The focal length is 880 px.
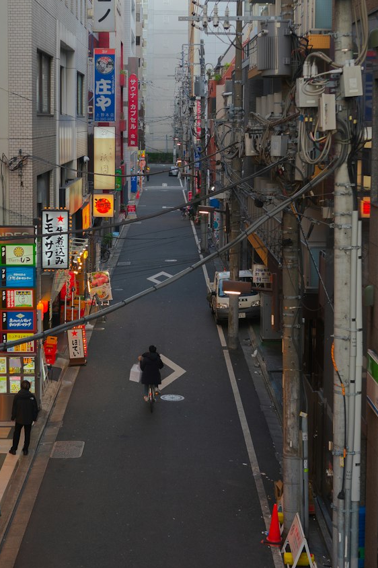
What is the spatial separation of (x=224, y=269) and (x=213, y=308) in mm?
9909

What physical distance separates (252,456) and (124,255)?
109ft

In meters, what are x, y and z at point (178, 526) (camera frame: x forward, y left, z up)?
(16.29, 0.20, -4.36)

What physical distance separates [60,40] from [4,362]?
1243 cm

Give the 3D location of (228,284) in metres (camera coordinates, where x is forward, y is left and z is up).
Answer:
(28.08, -1.24, -0.01)

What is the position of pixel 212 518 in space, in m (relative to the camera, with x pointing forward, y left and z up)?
(16.68, -0.42, -4.31)

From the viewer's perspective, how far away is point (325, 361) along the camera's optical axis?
18.0m

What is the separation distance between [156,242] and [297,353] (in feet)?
138

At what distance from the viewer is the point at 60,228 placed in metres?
22.3

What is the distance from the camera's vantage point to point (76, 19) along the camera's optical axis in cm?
3479

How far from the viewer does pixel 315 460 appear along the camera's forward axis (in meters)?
18.8

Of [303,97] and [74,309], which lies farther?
[74,309]

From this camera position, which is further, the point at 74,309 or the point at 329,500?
the point at 74,309

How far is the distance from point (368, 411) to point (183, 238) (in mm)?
45964

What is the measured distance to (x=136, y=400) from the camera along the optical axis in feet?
79.8

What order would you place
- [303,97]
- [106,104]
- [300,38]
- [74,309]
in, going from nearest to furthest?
[303,97] < [300,38] < [74,309] < [106,104]

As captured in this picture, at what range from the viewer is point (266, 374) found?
87.9 feet

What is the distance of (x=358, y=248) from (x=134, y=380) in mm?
13083

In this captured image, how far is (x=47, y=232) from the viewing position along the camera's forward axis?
2234cm

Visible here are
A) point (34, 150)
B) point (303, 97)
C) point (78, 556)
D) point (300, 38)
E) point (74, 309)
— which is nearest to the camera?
point (303, 97)

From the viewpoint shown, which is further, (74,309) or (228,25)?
(74,309)

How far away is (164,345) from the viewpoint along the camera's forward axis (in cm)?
3088

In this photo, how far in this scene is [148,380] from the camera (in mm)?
23077
